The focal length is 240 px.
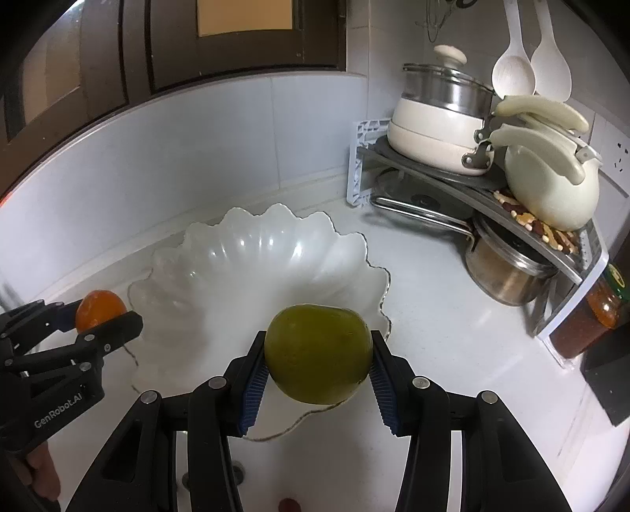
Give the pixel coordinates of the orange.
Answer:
(99, 309)

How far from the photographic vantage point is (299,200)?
42.6 cm

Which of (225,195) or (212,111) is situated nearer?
(212,111)

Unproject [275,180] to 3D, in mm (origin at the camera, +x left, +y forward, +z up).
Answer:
(73, 390, 154)

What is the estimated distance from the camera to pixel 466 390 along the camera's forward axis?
205 mm

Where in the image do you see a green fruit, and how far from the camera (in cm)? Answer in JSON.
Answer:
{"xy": [318, 355], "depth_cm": 8.5}

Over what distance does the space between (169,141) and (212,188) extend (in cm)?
10.6

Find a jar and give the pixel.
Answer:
[591, 319]

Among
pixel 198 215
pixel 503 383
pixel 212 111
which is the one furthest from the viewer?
pixel 198 215

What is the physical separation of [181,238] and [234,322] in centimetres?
18.0

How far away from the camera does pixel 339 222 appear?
0.412 m

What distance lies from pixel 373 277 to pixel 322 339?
0.167m

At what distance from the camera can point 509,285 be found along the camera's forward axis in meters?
0.258

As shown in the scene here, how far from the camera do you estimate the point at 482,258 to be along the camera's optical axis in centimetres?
28.7

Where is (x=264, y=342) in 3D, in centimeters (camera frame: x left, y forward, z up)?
(2.4, 10.1, -3.1)

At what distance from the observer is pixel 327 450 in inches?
6.89

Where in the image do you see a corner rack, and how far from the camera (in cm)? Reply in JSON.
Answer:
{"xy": [464, 190], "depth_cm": 25.1}

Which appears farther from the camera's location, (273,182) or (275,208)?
(273,182)

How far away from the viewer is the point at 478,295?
296mm

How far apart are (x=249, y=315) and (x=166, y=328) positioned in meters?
0.103

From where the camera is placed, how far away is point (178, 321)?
0.827 feet
